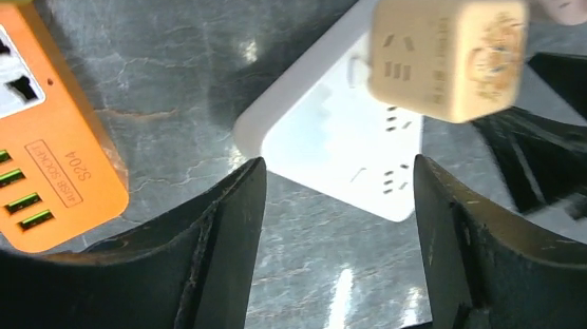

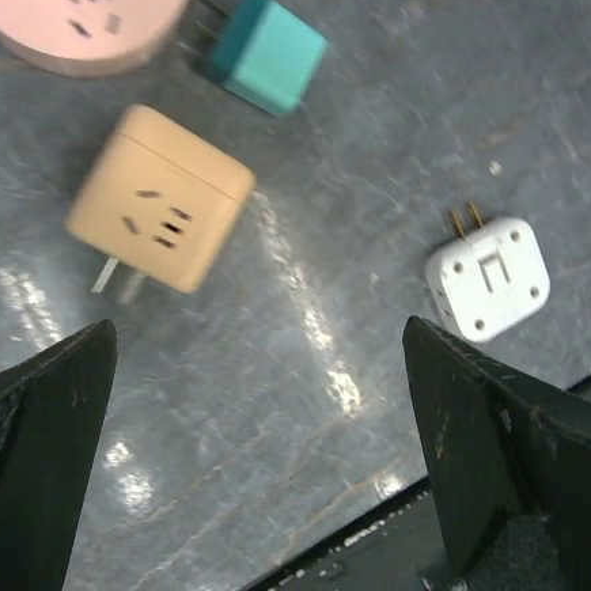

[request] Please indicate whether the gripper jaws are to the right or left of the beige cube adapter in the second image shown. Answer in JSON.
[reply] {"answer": "right"}
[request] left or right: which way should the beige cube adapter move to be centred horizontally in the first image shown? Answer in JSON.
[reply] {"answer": "left"}
